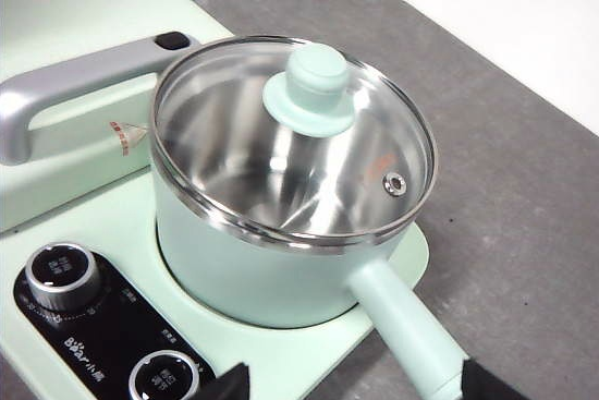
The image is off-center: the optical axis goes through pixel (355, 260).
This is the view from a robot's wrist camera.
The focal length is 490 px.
I'm trying to figure out where the lid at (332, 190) is compared to the tips of the gripper fingers. Can you give me x, y, z in metres? The axes follow the camera: x forward, y left, z up.

(0.137, 0.013, 0.067)

What is the camera-relative position of the side handle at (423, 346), in metres, with the axes x forward, y left, z up?

(0.243, -0.034, -0.043)

